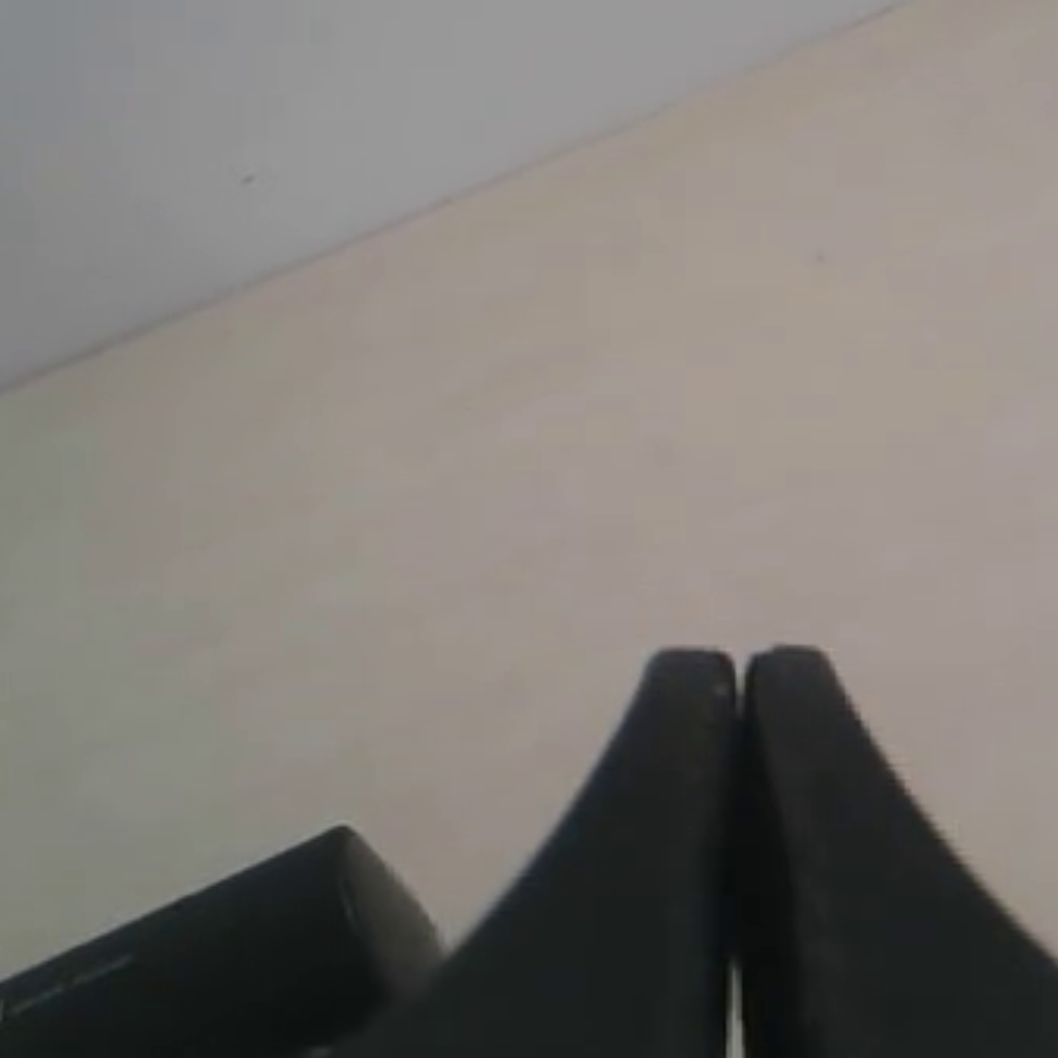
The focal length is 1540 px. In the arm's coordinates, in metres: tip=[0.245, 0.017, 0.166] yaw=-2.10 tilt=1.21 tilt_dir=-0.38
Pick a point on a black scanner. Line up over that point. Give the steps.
Black scanner: at (176, 1009)
Spot straight below the gripper: below the picture
Gap right in the picture ~ -0.166 m
Gap up in the picture ~ 0.065 m
Picture right, in the arm's axes = (cos(yaw), sin(yaw)) = (cos(-2.10), sin(-2.10)) = (-0.505, -0.863)
Picture up, in the arm's axes = (-sin(yaw), cos(yaw)) = (0.863, -0.505)
Move = gap right * picture right + gap up * picture up = -0.166 * (-0.505, -0.863) + 0.065 * (0.863, -0.505) = (0.140, 0.110) m
Target = tip + move = (0.245, 0.017) + (0.140, 0.110) = (0.385, 0.127) m
Length of the move = sqrt(0.140**2 + 0.110**2) = 0.178 m
Lined up before the move (within 0.02 m)? 0.178 >= 0.02, so no
